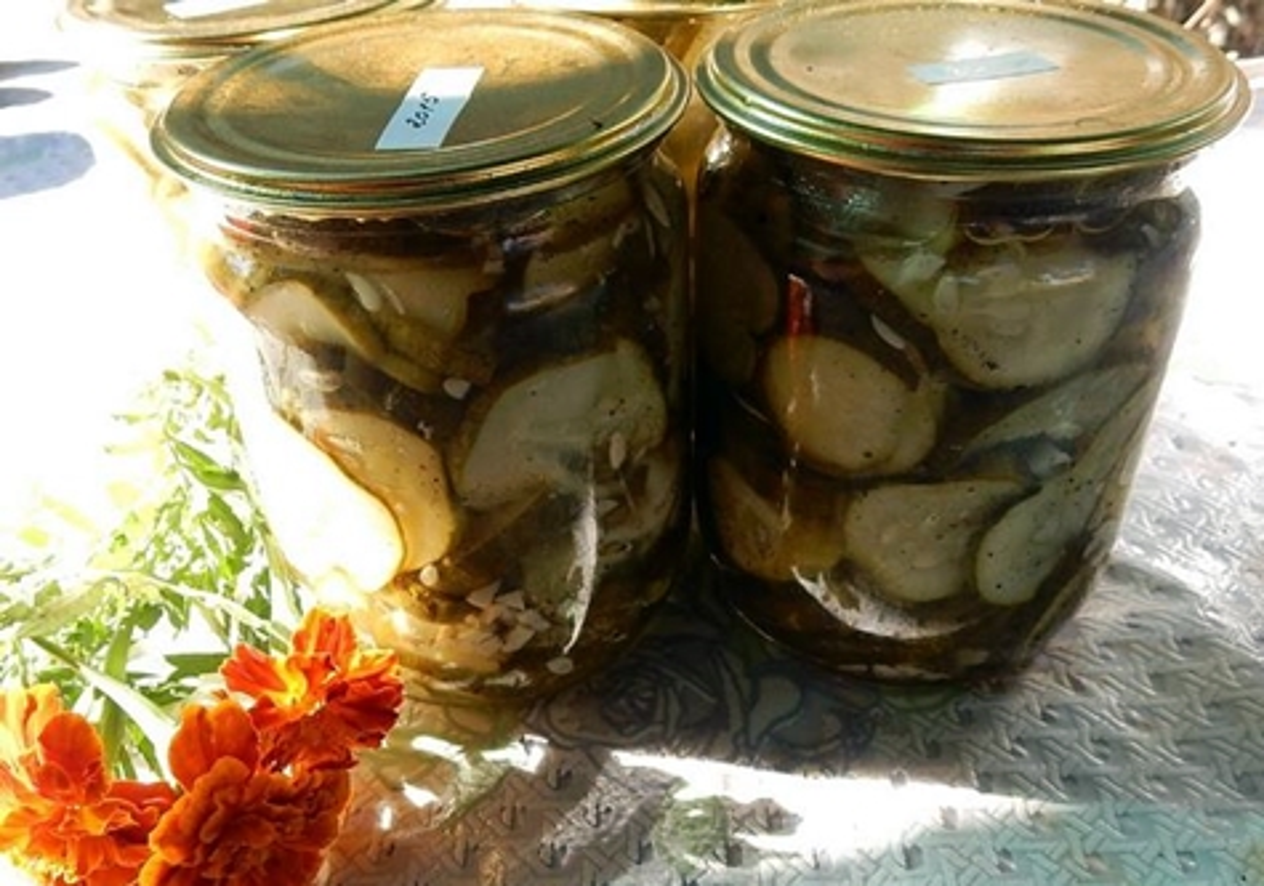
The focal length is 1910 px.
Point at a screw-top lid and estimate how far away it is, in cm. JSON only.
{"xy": [424, 113], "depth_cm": 33.7}
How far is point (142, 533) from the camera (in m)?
0.38
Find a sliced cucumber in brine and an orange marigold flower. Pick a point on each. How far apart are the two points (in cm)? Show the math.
Sliced cucumber in brine: at (1015, 307), depth ~ 33.3 cm
Orange marigold flower: at (317, 695), depth ~ 32.5 cm
Difference across the image ~ 13.8 cm
Depth difference = 33.3 - 32.5 = 0.8 cm
Total distance = sqrt(difference across the image**2 + depth difference**2) = sqrt(13.8**2 + 0.8**2) = 13.8 cm
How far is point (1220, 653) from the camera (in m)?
0.40
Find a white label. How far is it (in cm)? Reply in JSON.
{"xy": [983, 67], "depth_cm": 34.7}
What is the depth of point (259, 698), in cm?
32.2
